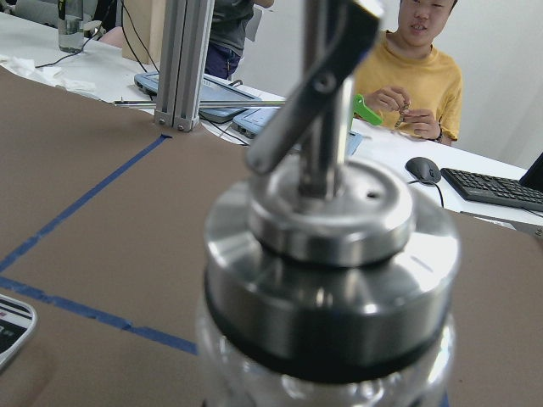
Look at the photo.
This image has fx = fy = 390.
<question>Next, the distance between the surface at (331, 388) and the surface at (177, 155). (Unit: millimetres)</question>
<answer>486 mm</answer>
<question>In this picture, how far from the camera is the surface at (84, 80), in millimetres?</question>
<answer>1009 mm</answer>
<question>The surface at (122, 153) or the surface at (331, 388), farther from camera?</question>
<answer>the surface at (122, 153)</answer>
<question>i need the depth for the surface at (540, 368)
(Unit: millimetres)</question>
<answer>387 mm</answer>
<question>Which one is farther, camera-wise: the surface at (141, 79) or the surface at (177, 155)?</question>
<answer>the surface at (141, 79)</answer>
<question>I need the actual distance from the surface at (84, 80) to the surface at (141, 79), not the on-screen one. (Unit: millimetres)</question>
<answer>141 mm</answer>
<question>How far away does the surface at (51, 41) sit from the point where this was shot, in millimetres?</question>
<answer>1225 mm</answer>
<question>How far apart, point to point, are the surface at (540, 368) and the surface at (122, 153), in millimetres?</question>
<answer>552 mm</answer>
